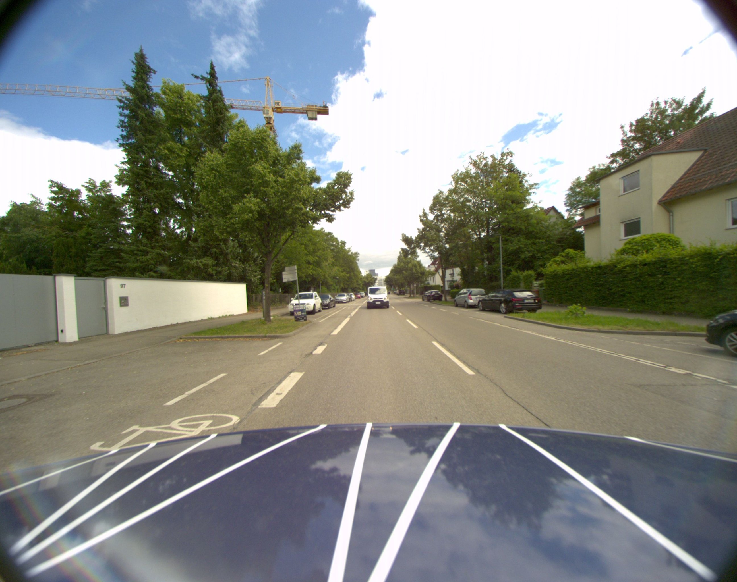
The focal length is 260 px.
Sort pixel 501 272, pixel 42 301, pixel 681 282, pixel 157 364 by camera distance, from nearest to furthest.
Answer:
pixel 157 364 < pixel 42 301 < pixel 681 282 < pixel 501 272

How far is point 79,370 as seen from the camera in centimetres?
611

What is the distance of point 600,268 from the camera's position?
13.6m

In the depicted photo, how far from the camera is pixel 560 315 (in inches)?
486

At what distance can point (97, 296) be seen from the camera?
9570mm

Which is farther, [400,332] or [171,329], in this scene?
[171,329]

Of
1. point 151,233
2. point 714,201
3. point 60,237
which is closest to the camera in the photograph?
point 714,201

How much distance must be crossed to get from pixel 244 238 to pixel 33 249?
21.2 metres

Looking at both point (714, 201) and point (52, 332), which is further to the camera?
point (714, 201)

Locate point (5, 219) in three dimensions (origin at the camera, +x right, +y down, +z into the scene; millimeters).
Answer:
(-25053, -5091, 17803)

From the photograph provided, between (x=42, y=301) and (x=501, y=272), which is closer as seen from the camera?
(x=42, y=301)

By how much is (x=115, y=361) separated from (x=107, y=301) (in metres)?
4.59

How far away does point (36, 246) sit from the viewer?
18.1m

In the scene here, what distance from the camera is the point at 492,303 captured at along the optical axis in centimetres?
1630

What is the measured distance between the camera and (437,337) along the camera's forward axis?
29.0ft

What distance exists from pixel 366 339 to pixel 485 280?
22452 mm

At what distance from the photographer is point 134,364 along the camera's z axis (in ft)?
21.7

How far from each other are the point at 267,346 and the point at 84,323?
6749mm

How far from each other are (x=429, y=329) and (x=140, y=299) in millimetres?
12376

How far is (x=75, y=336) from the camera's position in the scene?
28.4 feet

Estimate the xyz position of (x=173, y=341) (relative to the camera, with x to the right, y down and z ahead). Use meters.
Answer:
(-6.94, 1.66, 9.12)

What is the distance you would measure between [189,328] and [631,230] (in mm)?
25603

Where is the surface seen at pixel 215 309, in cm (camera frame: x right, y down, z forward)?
(-973, 97, 1633)
